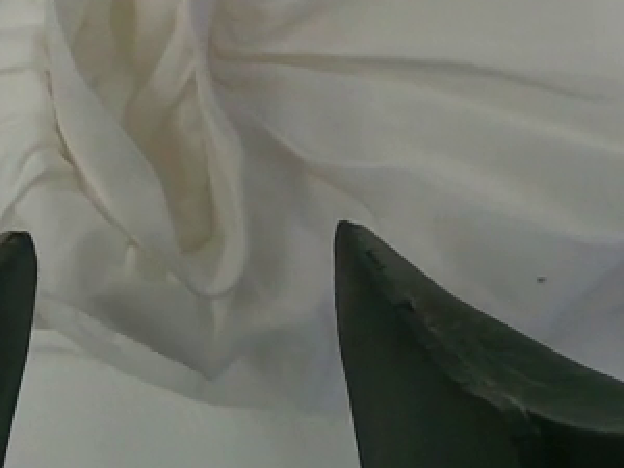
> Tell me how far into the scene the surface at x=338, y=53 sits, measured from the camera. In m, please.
0.211 meters.
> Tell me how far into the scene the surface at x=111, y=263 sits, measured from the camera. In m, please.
0.205 meters.
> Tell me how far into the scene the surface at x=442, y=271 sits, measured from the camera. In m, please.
0.214 meters.
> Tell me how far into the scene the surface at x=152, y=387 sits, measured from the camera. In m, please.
0.257 meters.
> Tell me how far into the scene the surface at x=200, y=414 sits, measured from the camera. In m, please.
0.253 meters.
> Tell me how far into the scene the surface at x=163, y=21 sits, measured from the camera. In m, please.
0.209 meters.
